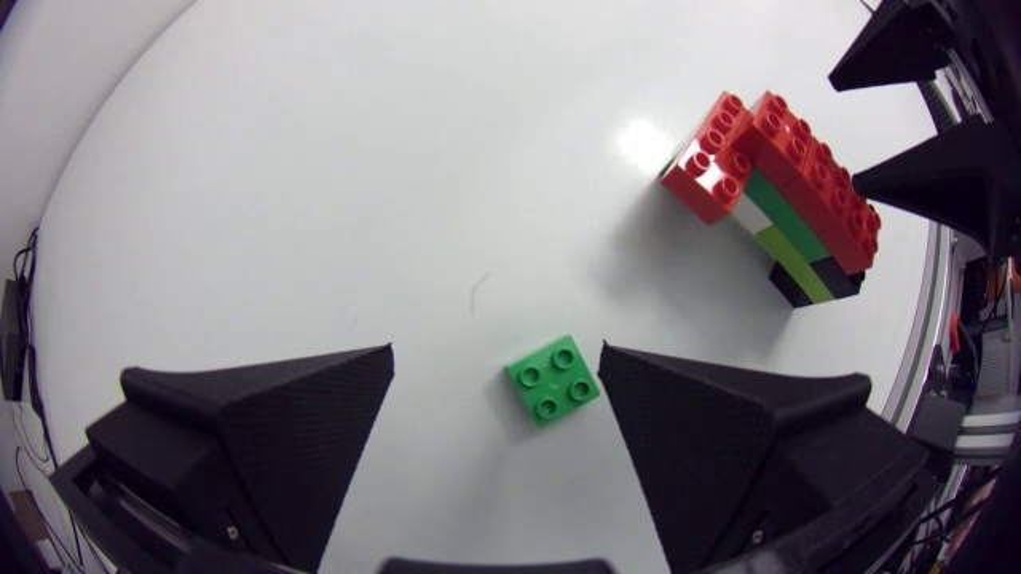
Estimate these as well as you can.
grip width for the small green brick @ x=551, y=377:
3.0 centimetres.
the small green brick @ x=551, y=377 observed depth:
14.9 centimetres.
